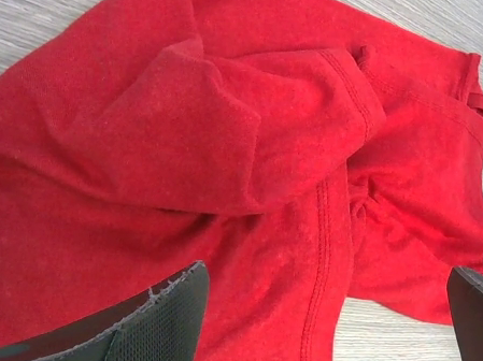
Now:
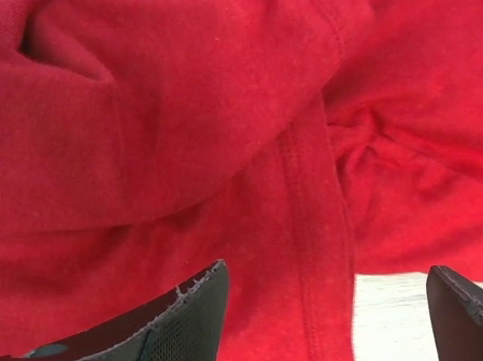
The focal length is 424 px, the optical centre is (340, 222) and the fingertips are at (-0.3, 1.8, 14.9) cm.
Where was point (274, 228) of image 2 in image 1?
[305, 243]
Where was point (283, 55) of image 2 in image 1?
[335, 128]
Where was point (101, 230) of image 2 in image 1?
[195, 217]
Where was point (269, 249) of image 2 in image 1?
[298, 259]
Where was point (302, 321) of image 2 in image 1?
[304, 323]
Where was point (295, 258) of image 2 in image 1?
[316, 268]
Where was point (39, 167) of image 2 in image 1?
[201, 158]
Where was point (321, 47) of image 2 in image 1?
[358, 129]
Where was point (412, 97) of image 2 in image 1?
[397, 175]
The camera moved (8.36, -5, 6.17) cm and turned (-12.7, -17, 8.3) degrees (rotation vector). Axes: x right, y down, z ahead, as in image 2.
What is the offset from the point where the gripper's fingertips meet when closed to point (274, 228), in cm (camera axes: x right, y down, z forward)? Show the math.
Same point in image 1: (305, 243)
Lens distortion: small
Without the rotation = (305, 243) rotated by (12.7, 17, -8.3) degrees = (429, 143)
Disparity in x = 429 − 274 = 155 px
Pixels from centre = 429 − 340 = 89 px
Depth = (focal length × move right − pixels from centre × move ahead) / disparity = (424 × 8.36 − 89 × 6.17) / 155 = (3544.64 − 549.13) / 155 = 2995.51 / 155 = 19.3 cm
Right of the camera = (x − centre x) × depth / focal length = (274 − 340) × 19.3 / 424 = -3.0 cm
Down from the camera = (y − centre y) × depth / focal length = (228 − 222) × 19.3 / 424 = 0.3 cm
Offset = (right, down, depth) − fingertips = (-3.0, 0.3, 19.3) − (-0.3, 1.8, 14.9) = (-2.7, -1.5, 4.4) cm
Is that point where the fingertips would close? no
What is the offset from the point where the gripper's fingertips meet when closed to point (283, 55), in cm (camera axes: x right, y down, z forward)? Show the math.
Same point in image 1: (335, 128)
Lens distortion: small
Without the rotation = (335, 128) rotated by (12.7, 17, -8.3) degrees = (446, 8)
Disparity in x = 446 − 283 = 163 px
Pixels from centre = 446 − 340 = 106 px
Depth = (focal length × move right − pixels from centre × move ahead) / disparity = (424 × 8.36 − 106 × 6.17) / 163 = (3544.64 − 654.02) / 163 = 2890.62 / 163 = 17.7 cm
Right of the camera = (x − centre x) × depth / focal length = (283 − 340) × 17.7 / 424 = -2.4 cm
Down from the camera = (y − centre y) × depth / focal length = (55 − 222) × 17.7 / 424 = -7.0 cm
Offset = (right, down, depth) − fingertips = (-2.4, -7.0, 17.7) − (-0.3, 1.8, 14.9) = (-2.1, -8.8, 2.8) cm
Is that point where the fingertips would close? no
